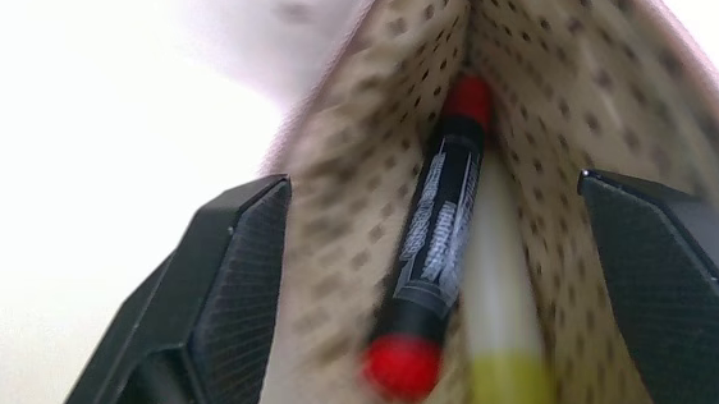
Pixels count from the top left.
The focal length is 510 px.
Would a 4 cm slot accommodate the red marker widthwise? Yes or no?
=> yes
Okay, and how long is the red marker? No need to be exact.
=> approx. 10 cm
Where along the depth axis is the yellow highlighter, counting from the camera? No need to be exact.
=> approx. 14 cm
I need the actual distance from the yellow highlighter to the red marker, not the on-screen one. No need to be exact.
=> approx. 4 cm
Say the depth of the red marker. No need to be exact.
=> approx. 15 cm
